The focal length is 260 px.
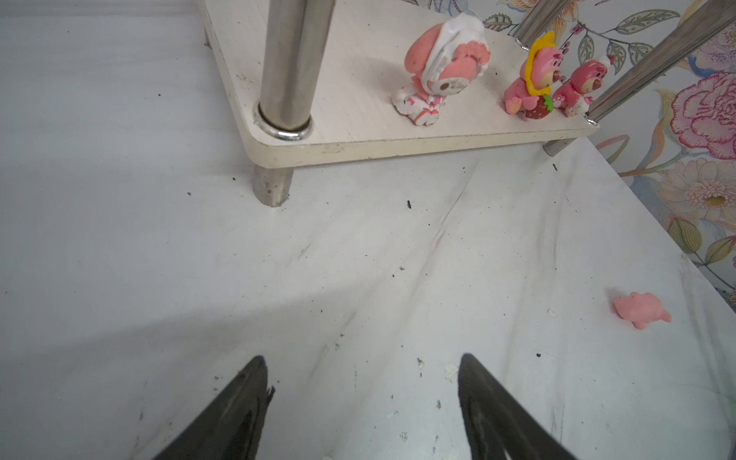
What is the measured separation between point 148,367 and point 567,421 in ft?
0.917

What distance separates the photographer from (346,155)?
15.8cm

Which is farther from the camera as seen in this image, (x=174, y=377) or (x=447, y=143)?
(x=447, y=143)

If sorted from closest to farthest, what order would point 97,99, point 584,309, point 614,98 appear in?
point 97,99 < point 584,309 < point 614,98

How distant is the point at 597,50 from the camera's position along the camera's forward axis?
584 mm

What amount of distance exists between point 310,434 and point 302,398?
16mm

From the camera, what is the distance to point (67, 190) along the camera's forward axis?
140mm

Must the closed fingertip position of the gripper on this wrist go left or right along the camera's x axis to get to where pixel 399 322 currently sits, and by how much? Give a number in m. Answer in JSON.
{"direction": "right", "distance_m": 0.025}

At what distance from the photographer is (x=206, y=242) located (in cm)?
15.6

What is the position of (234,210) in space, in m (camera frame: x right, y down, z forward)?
(-0.087, -0.008, 0.172)

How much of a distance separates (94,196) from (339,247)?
0.144 meters

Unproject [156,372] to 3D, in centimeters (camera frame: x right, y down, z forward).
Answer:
(-9.7, 6.6, 12.1)

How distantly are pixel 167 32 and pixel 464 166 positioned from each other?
318mm

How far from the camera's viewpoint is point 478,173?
0.315m

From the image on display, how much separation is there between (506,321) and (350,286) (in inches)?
5.62

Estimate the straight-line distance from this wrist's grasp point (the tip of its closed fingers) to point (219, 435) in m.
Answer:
0.046

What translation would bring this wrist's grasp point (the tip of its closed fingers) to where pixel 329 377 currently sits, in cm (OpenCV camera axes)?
(-1.9, 3.2, 5.4)

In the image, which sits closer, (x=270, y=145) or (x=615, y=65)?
(x=270, y=145)

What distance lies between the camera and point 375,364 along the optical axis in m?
0.161

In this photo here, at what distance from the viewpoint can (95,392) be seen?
0.110 m

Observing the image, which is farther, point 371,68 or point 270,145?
point 371,68

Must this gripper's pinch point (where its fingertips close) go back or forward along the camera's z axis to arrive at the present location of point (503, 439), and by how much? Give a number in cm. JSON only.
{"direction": "back", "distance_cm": 2.8}

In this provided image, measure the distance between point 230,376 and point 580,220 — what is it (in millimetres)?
444

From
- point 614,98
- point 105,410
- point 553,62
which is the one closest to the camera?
point 105,410

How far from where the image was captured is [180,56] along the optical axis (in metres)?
0.216

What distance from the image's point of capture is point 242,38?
0.510 ft

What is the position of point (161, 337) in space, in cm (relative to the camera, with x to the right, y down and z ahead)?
(-10.0, 5.3, 12.7)
